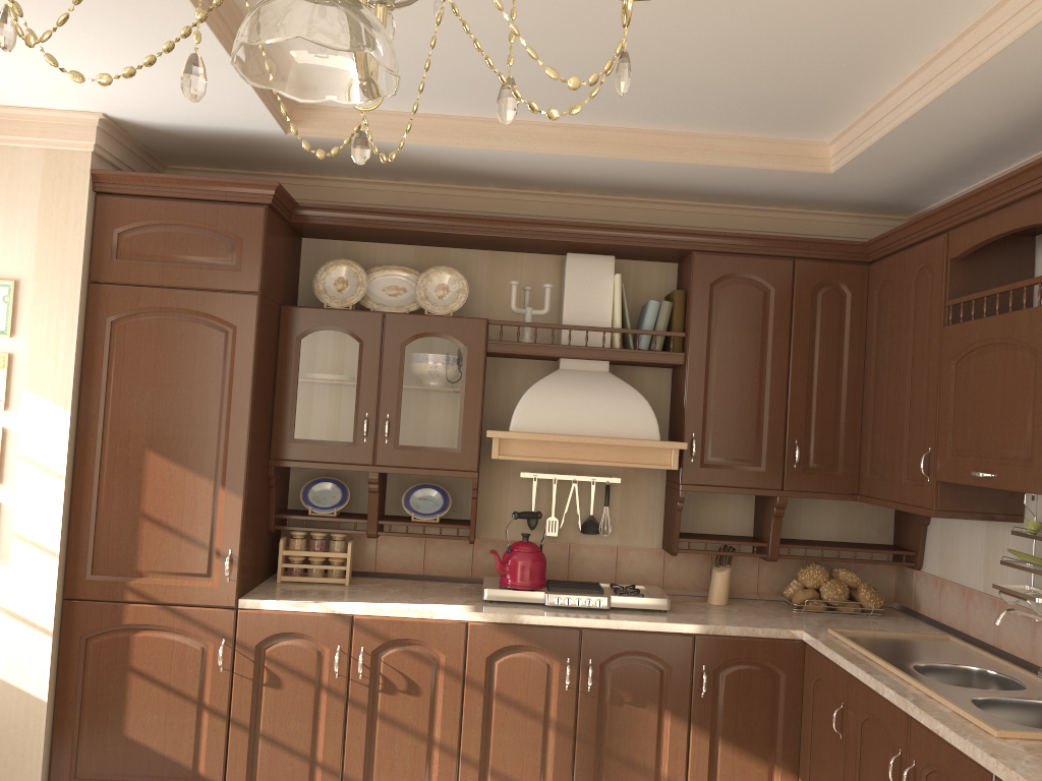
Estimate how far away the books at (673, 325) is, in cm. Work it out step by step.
Edge pixels: (675, 289), (673, 351)
True size ≈ 25.7 cm
Size in the image = sqrt((675 - 673)^2 + (351 - 289)^2) = 62 px
Focal length ≈ 900 px
Distance from the camera = focal length * true size / size in the image = 900 * 25.7 / 62 = 373.1 cm
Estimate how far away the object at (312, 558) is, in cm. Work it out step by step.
Edge pixels: (278, 559), (351, 563)
True size ≈ 29.4 cm
Size in the image = sqrt((351 - 278)^2 + (563 - 559)^2) = 73 px
Distance from the camera = focal length * true size / size in the image = 900 * 29.4 / 73 = 362.5 cm
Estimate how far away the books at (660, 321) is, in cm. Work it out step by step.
Edge pixels: (668, 300), (655, 350)
True size ≈ 21.2 cm
Size in the image = sqrt((668 - 655)^2 + (350 - 300)^2) = 52 px
Distance from the camera = focal length * true size / size in the image = 900 * 21.2 / 52 = 366.9 cm
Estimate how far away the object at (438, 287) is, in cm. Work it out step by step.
Edge pixels: (415, 290), (469, 290)
True size ≈ 21.6 cm
Size in the image = 469 - 415 = 54 px
Distance from the camera = focal length * true size / size in the image = 900 * 21.6 / 54 = 360.0 cm
